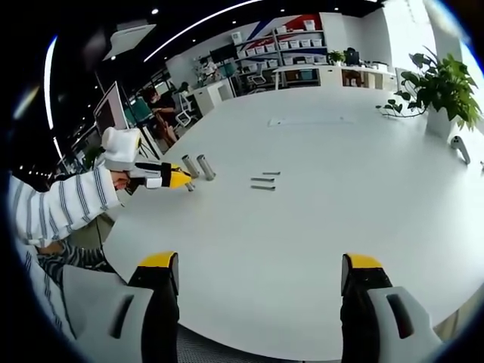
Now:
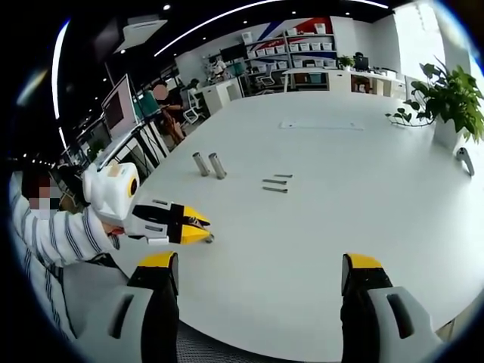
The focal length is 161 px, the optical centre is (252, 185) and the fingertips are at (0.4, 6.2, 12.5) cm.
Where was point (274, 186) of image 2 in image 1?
[262, 184]
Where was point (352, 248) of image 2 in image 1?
[346, 245]
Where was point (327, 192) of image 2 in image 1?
[316, 187]
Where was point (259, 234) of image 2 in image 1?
[249, 233]
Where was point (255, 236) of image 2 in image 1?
[245, 235]
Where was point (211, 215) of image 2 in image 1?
[202, 217]
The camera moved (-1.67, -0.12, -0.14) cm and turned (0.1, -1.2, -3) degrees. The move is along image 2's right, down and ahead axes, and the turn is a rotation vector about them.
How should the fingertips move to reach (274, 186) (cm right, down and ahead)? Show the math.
Same point in image 1: (262, 184)
Lens distortion: small
With the camera's turn undone = (262, 184) rotated by (-0.1, 1.2, 3) degrees = (265, 185)
Parallax in x = 265 − 274 = -9 px, too small to triangulate
Depth ≈ 32.5 cm
Right of the camera ≈ 4.6 cm
Down from the camera ≈ 0.1 cm
Offset = (right, down, depth) − fingertips = (4.6, 0.1, 32.5) − (0.4, 6.2, 12.5) = (4.2, -6.1, 20.0) cm
Between the fingers? no
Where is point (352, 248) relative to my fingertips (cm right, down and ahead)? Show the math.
Same point in image 1: (346, 245)
Lens distortion: too large to triangulate
Depth ≈ 19.2 cm
Right of the camera ≈ 14.7 cm
Down from the camera ≈ 9.2 cm
Offset = (right, down, depth) − fingertips = (14.7, 9.2, 19.2) − (0.4, 6.2, 12.5) = (14.3, 3.0, 6.7) cm
Between the fingers? no
